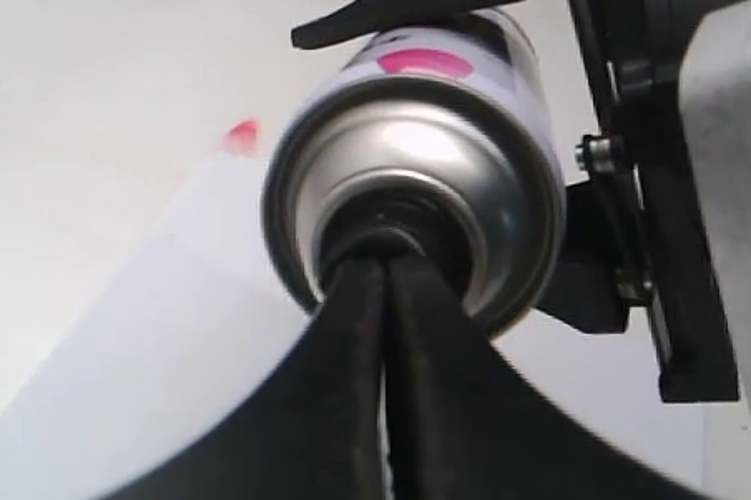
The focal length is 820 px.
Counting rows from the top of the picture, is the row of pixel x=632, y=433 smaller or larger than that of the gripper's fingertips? Larger.
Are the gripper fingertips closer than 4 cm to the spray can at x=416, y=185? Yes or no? Yes.
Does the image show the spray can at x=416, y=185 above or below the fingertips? Above.
